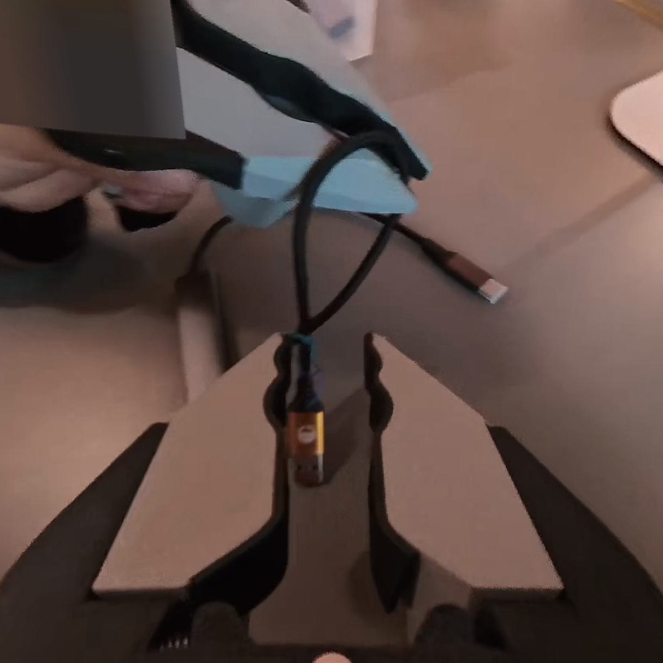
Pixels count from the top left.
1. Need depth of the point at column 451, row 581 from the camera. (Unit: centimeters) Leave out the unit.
6.1
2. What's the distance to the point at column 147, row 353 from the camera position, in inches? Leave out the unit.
8.3
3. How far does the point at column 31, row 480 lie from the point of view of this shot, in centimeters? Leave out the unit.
18.2
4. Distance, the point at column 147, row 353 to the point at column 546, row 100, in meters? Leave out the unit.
0.271
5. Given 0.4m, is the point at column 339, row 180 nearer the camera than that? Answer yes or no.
yes
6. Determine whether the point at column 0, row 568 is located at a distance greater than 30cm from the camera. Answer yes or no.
no
